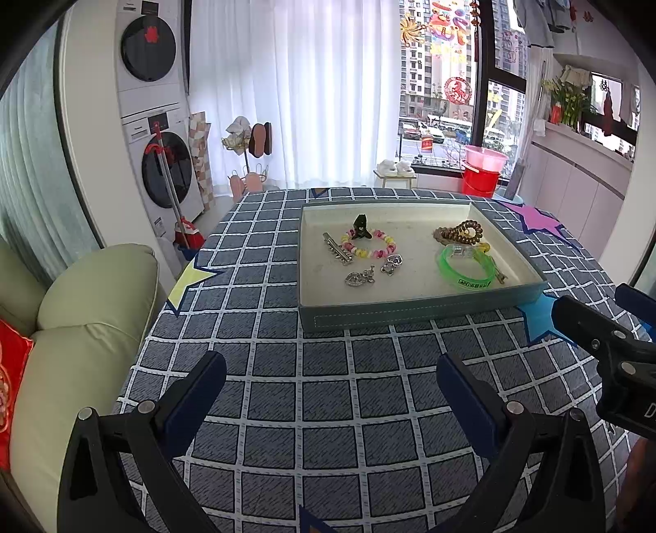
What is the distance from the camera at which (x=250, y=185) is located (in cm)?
166.3

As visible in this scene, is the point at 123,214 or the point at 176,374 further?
the point at 123,214

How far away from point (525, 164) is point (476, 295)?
2215mm

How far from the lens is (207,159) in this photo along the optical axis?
5.141 ft

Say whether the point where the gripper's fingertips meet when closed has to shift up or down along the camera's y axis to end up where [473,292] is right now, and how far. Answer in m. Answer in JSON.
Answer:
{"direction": "up", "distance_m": 0.024}

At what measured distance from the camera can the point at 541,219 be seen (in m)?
0.419

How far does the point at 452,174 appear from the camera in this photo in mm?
1817

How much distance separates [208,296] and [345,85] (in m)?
1.738

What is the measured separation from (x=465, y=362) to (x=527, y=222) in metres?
0.407

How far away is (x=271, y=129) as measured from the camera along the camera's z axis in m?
1.562

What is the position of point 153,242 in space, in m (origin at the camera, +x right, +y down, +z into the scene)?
(-0.745, -0.159, 0.870)

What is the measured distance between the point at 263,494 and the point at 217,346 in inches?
5.52

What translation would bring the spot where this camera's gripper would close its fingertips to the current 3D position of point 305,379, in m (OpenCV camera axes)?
(-0.020, 0.045, 0.063)

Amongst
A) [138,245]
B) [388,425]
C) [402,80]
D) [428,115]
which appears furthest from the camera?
[428,115]

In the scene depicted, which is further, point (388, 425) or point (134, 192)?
point (134, 192)

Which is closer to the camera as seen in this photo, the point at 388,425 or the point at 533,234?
the point at 388,425

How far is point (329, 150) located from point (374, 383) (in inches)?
71.70

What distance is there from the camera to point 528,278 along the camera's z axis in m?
0.256

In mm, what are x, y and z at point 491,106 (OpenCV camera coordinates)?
(1343, -1457, 1417)

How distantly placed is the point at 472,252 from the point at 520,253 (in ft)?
0.241

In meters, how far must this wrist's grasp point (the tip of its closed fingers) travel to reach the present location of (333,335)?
0.097

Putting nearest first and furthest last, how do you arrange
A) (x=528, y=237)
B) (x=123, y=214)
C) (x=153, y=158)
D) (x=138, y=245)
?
(x=528, y=237) < (x=138, y=245) < (x=123, y=214) < (x=153, y=158)

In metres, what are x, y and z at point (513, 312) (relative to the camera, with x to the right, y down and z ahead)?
(0.209, 0.037, 0.234)

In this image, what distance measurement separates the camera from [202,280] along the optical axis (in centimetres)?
29.1

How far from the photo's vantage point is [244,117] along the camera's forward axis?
1463mm

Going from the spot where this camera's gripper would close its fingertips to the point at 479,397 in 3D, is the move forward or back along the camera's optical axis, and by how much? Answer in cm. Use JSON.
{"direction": "back", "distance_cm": 6.6}

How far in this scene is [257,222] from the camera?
0.395 meters
